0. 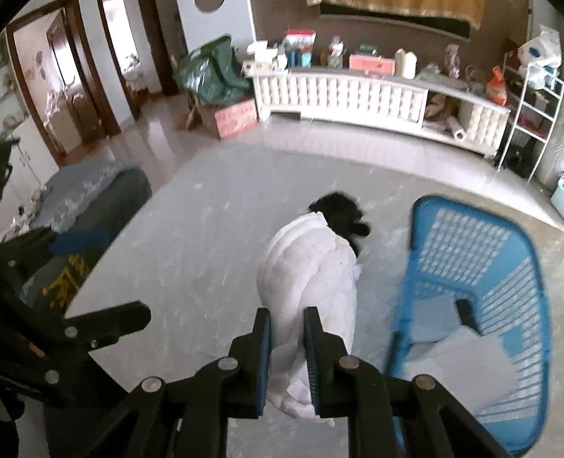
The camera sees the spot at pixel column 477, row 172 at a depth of 1.12 meters.
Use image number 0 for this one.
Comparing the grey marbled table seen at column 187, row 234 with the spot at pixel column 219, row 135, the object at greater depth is the spot at pixel column 219, row 135.
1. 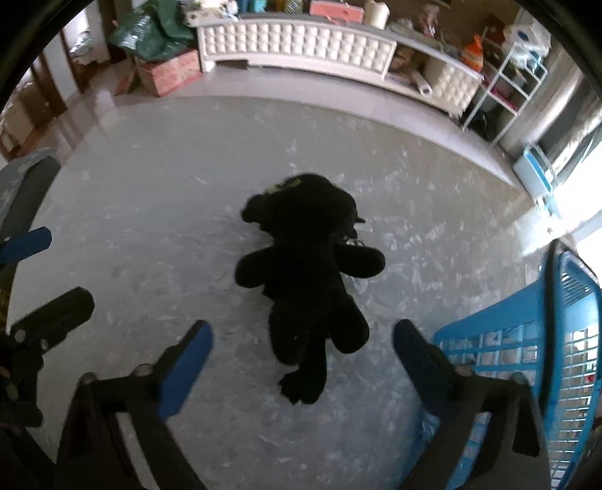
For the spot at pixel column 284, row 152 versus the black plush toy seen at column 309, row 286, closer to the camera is the black plush toy seen at column 309, row 286.
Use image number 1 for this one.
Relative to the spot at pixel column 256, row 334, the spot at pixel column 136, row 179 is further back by 0.03 meters.
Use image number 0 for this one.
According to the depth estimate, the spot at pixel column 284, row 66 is 1.31 meters from the camera.
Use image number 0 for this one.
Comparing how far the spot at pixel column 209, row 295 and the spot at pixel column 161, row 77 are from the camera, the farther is the spot at pixel column 161, row 77.
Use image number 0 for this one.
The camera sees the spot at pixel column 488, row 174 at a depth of 1.11 meters.
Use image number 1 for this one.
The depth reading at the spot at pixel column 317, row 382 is 0.12 meters.
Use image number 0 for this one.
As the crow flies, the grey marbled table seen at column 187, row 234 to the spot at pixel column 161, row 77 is 3.45 meters.
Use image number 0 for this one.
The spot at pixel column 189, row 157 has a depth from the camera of 1.49 meters.
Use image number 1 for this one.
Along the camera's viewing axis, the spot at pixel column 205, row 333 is 0.09 meters out.
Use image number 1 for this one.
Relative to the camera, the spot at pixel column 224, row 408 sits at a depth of 0.11 meters.
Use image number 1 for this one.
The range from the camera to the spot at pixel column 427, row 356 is 0.07 meters.
